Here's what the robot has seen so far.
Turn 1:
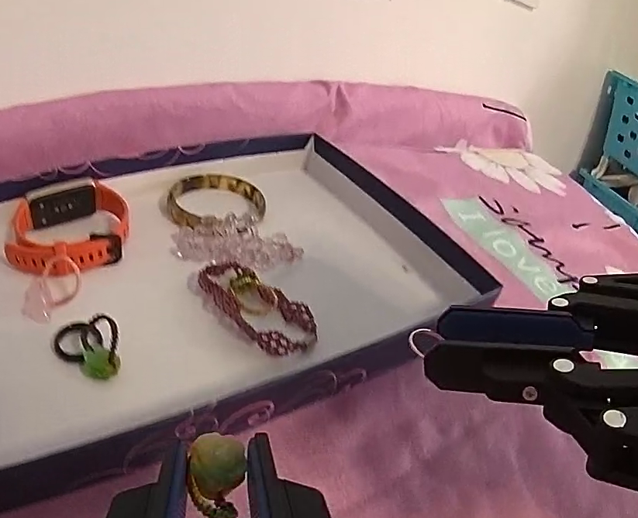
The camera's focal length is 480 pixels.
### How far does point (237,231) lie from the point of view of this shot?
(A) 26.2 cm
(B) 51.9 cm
(A) 26.2 cm

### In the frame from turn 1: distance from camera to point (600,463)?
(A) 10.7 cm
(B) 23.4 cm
(A) 10.7 cm

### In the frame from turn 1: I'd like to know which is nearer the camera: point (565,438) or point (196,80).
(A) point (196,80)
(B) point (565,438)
(B) point (565,438)

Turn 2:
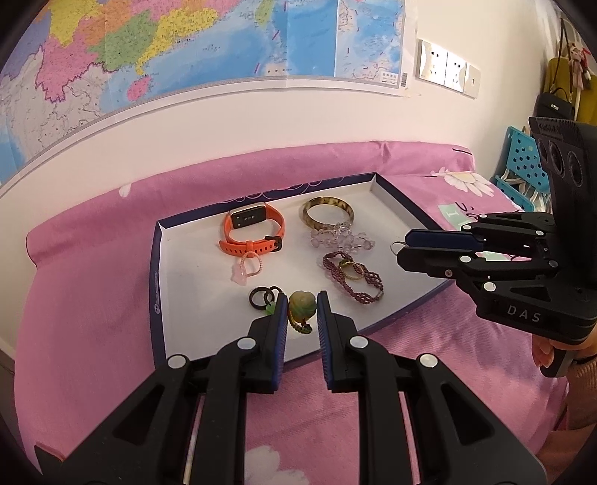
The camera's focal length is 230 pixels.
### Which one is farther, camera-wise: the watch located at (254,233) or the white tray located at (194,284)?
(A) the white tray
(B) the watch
(B) the watch

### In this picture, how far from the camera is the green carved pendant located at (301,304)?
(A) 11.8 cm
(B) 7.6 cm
(A) 11.8 cm

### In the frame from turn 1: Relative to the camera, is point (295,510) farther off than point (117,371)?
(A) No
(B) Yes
(A) No

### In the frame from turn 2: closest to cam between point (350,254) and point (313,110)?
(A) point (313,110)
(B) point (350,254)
(B) point (350,254)

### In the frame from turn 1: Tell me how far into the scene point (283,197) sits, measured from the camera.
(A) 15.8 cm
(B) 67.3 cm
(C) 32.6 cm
(C) 32.6 cm

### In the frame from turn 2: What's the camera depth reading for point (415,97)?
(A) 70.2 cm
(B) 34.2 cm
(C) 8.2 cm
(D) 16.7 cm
(B) 34.2 cm

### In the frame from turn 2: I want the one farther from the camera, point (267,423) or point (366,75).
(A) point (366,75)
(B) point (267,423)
(A) point (366,75)

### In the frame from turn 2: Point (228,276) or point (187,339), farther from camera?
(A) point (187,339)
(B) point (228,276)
(B) point (228,276)

